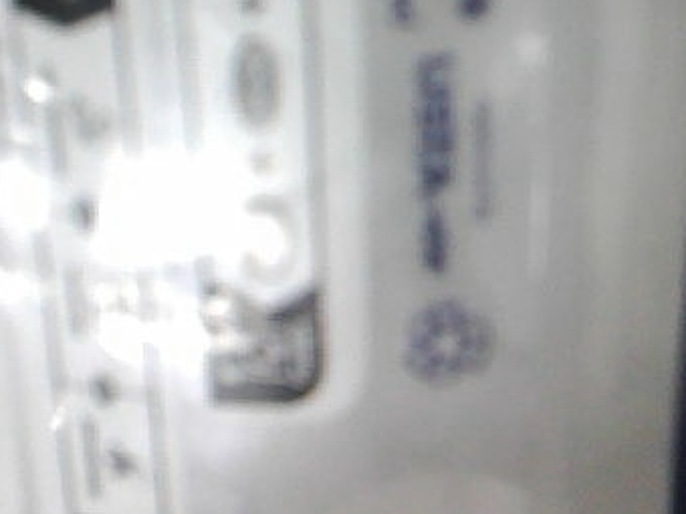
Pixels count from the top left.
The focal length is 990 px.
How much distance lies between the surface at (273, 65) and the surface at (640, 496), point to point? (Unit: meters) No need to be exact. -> 0.04 meters
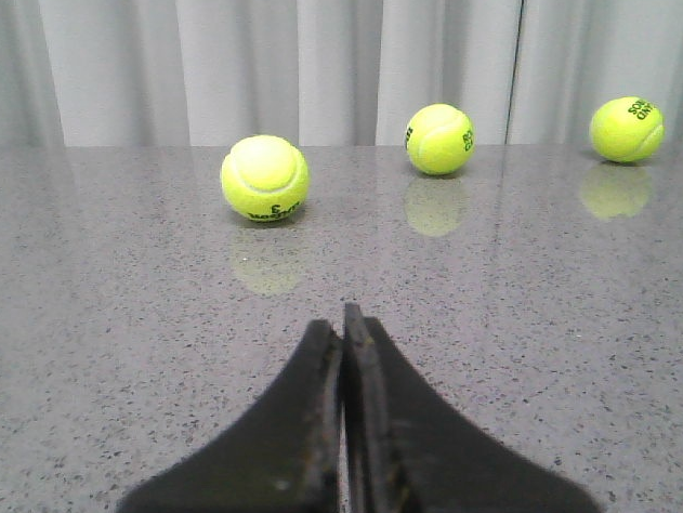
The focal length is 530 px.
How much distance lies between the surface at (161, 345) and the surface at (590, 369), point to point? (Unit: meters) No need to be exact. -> 0.21 meters
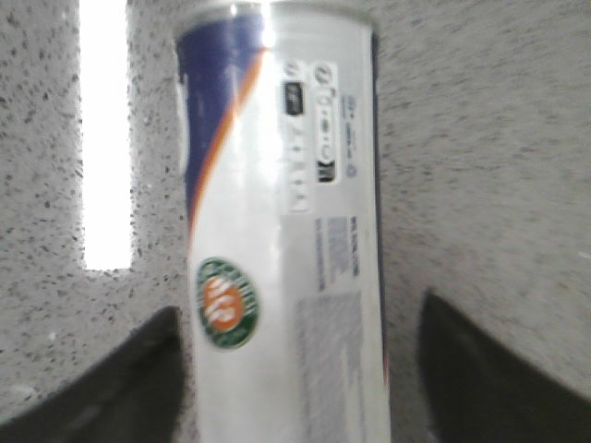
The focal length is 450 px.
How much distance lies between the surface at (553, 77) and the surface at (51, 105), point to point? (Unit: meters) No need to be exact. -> 0.24 meters
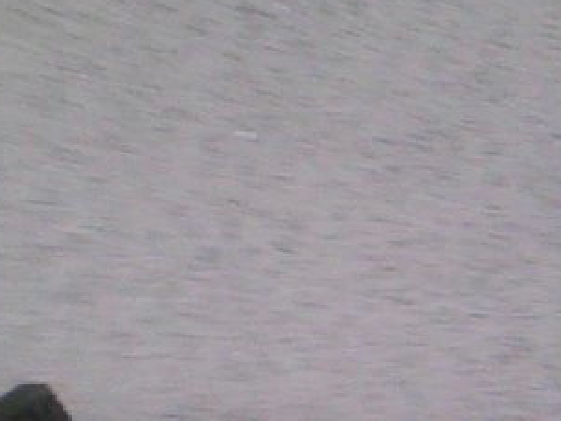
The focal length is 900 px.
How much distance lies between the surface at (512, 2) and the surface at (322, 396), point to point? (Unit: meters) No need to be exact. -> 0.19 meters
